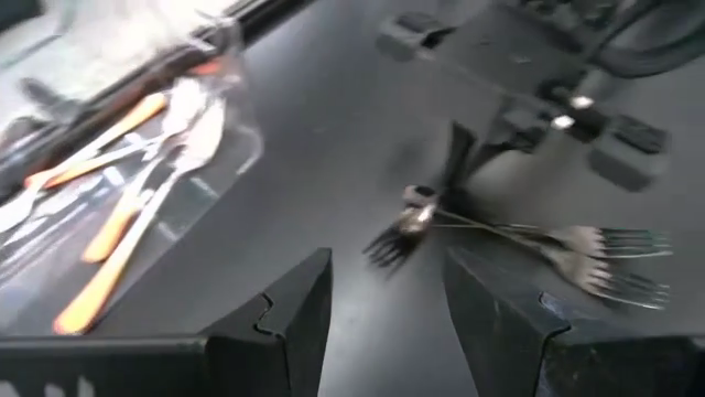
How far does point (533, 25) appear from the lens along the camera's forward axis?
19.3 cm

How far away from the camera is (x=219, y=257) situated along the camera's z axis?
0.26m

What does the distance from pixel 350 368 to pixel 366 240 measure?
8.7 cm

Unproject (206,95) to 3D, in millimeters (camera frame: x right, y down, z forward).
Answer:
(-141, -100, 335)

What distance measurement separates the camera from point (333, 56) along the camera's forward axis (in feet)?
1.22

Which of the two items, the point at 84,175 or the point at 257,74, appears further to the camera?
the point at 257,74

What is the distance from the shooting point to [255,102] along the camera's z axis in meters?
0.34

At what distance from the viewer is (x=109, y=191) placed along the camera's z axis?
0.28 meters

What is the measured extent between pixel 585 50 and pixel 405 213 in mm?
149

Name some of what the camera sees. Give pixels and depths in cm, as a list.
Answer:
- forks [424,222]: 26.8 cm

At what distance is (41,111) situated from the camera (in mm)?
309

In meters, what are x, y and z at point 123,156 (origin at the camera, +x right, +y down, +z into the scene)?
(-0.193, -0.038, 0.294)

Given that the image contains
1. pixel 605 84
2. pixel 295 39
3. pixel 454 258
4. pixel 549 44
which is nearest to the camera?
pixel 454 258

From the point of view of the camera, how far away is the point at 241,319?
0.06m

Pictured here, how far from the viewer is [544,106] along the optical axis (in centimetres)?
17.3

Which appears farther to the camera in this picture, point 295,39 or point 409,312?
point 295,39

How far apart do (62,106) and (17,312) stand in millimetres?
179

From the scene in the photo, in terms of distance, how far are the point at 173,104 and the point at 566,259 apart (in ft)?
1.14
